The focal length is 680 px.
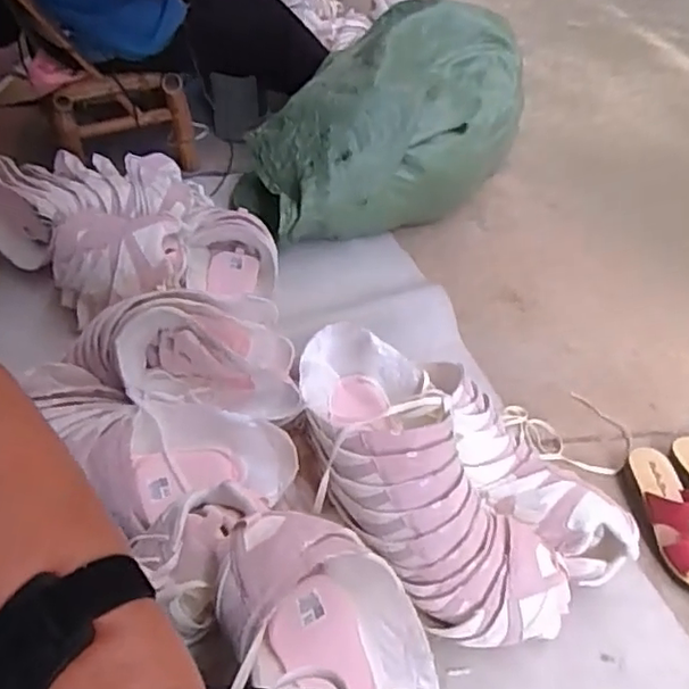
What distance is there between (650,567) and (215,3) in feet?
4.209

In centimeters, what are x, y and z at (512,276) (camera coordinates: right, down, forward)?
(34.5, -14.1, 139.5)

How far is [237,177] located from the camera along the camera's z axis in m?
1.488

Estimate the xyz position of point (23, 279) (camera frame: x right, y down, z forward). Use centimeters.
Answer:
(-58.0, -12.0, 121.4)

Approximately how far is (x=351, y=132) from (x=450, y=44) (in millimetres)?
436

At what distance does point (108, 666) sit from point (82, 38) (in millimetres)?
1277

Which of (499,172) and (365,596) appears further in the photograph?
(499,172)

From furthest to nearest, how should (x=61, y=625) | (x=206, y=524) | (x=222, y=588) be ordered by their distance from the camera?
(x=206, y=524), (x=222, y=588), (x=61, y=625)

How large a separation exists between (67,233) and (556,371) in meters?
0.834

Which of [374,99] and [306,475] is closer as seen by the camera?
[306,475]

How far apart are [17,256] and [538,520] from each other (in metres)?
0.984

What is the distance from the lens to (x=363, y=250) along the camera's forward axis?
4.547ft

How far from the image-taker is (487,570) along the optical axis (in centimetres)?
75.0

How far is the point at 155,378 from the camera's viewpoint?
2.740 feet

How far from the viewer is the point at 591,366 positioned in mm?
1160

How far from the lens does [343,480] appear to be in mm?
748

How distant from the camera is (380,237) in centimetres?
141.0

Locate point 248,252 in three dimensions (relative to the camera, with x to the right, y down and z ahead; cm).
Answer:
(-16.8, -16.1, 117.7)

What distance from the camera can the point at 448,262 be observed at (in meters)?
1.461

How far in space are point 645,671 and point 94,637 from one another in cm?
76.2

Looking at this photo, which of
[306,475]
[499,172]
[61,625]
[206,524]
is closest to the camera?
[61,625]

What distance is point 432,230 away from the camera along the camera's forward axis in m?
1.472

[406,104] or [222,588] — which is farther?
[406,104]
